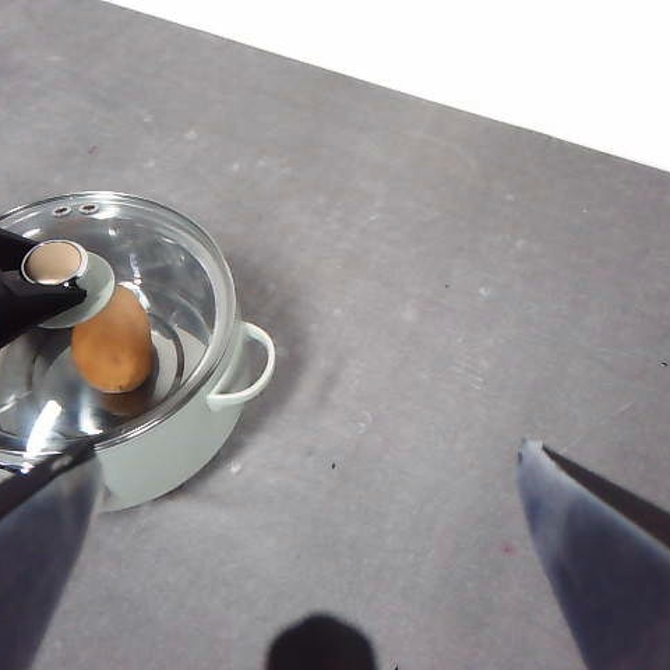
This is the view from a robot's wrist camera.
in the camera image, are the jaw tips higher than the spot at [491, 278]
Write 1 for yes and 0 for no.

0

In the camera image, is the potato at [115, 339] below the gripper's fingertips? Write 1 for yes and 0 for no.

0

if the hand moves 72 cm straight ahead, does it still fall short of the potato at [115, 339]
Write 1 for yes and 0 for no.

0

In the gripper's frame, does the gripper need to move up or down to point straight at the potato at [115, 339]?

down

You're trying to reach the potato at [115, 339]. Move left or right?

left

